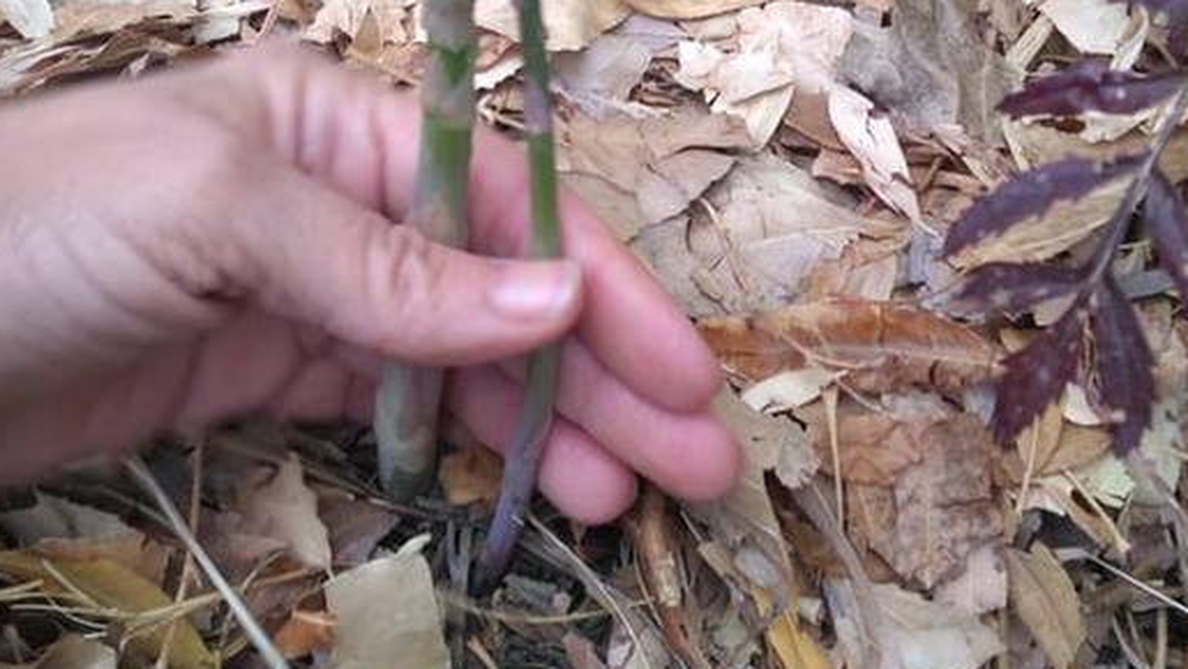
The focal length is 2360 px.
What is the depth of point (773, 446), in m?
0.598
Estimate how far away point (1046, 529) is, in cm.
60.8
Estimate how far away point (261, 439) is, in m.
0.618
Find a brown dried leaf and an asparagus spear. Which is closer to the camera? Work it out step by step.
Brown dried leaf: pixel (854, 344), depth ~ 61.9 cm
Asparagus spear: pixel (543, 194), depth ~ 52.4 cm
Depths: 52.4 < 61.9
Closer to the camera: asparagus spear
